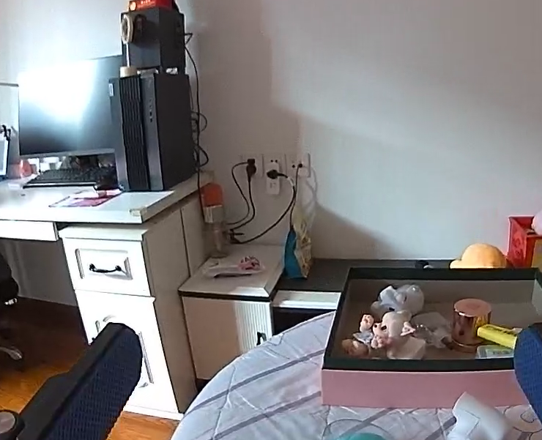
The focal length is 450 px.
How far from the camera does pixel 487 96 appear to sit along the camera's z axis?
1.374 m

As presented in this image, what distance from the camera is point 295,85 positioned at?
151.7 centimetres

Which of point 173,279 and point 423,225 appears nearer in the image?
point 173,279

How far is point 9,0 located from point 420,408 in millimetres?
2278

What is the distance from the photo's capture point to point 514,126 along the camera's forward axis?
54.17 inches

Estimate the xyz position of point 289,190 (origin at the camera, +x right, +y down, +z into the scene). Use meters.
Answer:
(0.066, -0.104, 1.602)

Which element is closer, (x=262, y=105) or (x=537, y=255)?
(x=537, y=255)

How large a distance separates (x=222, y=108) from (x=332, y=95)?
1.319 feet

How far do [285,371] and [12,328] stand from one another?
6.571 ft

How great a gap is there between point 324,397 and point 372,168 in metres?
1.194

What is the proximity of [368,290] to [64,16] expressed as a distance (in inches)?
69.10

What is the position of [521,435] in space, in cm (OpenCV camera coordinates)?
(22.4, 20.6, 33.6)

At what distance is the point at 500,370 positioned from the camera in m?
0.374

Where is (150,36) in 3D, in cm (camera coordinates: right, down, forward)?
(-39.2, -56.9, 130.7)

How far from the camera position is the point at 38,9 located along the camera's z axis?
66.22 inches

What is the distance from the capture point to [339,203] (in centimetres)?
158.6

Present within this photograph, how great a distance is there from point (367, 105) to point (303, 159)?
0.954 feet

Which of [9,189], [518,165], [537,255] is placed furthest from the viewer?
[9,189]

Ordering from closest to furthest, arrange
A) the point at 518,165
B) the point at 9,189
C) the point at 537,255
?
the point at 537,255 → the point at 518,165 → the point at 9,189

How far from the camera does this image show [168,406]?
135.8 cm

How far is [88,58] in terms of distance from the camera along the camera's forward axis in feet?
5.485

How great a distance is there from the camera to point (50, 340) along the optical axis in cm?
186.3

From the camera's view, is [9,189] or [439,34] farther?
[9,189]
